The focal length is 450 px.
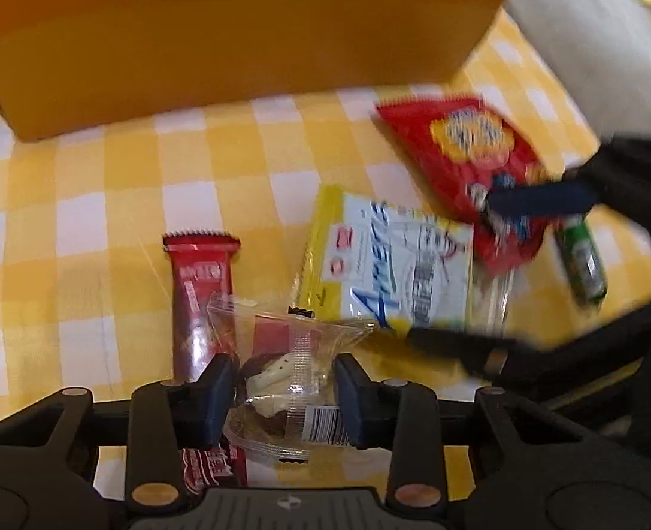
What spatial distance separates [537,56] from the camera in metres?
0.365

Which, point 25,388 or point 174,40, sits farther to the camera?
point 174,40

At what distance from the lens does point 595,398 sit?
110mm

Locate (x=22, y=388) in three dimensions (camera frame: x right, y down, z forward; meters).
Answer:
(-0.134, 0.056, 0.162)

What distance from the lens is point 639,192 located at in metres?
0.145

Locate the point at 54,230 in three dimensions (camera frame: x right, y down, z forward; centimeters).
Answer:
(-13.3, -1.7, 19.1)

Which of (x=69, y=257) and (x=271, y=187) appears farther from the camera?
(x=271, y=187)

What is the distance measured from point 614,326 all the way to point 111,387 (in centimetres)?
19.4

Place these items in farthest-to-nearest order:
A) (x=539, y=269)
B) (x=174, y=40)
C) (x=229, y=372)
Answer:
1. (x=539, y=269)
2. (x=174, y=40)
3. (x=229, y=372)

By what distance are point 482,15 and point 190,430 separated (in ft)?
0.896

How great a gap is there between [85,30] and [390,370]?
0.212 meters

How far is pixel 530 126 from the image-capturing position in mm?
308

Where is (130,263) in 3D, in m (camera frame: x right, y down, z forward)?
(-0.091, -0.001, 0.197)

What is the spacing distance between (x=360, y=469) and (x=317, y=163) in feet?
0.527

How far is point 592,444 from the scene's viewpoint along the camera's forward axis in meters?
0.069

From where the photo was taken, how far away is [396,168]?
0.258 metres

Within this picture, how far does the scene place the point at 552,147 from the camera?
0.307 metres

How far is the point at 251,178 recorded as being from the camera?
23.1 cm

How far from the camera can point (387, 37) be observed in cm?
23.5

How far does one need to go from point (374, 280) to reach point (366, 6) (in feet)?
0.465

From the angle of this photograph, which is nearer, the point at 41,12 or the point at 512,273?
the point at 41,12

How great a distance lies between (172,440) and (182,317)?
112 mm

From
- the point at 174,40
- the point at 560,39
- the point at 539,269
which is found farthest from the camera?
the point at 560,39
